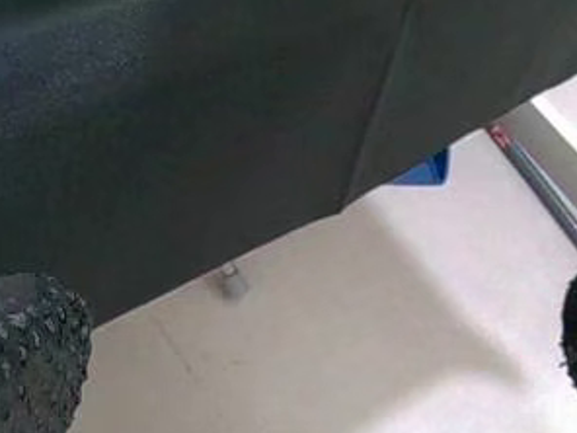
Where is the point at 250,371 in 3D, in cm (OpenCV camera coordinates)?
(-4.3, 17.5, 89.4)

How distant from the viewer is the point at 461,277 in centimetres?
102.3

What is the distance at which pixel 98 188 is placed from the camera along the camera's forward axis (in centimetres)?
21.2

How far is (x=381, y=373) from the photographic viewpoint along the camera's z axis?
93.3 cm

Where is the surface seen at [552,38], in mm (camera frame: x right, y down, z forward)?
(103, -70, 313)

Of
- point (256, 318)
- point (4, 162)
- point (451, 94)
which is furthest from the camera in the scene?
point (256, 318)

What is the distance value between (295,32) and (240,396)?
71.0cm

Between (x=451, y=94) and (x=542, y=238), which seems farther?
(x=542, y=238)

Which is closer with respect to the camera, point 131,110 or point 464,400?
point 131,110

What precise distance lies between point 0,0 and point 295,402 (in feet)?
2.509

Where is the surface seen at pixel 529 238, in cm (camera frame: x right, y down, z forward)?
(32.6, 3.1, 108.0)

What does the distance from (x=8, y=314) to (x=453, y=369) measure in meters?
0.921

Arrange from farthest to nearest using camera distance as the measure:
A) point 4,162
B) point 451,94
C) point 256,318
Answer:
1. point 256,318
2. point 451,94
3. point 4,162

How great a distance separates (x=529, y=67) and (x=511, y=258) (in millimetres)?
775

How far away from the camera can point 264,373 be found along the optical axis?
89.7cm

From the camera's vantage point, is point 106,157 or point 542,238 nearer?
point 106,157

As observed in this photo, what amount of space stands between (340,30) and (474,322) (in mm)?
821

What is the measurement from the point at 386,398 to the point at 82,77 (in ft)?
2.594

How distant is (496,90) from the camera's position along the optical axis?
1.037 feet

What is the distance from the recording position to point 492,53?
0.291 m

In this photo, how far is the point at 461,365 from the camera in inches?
37.90

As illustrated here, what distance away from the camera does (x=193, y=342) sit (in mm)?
893

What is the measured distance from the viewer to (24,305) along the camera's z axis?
8.7 cm
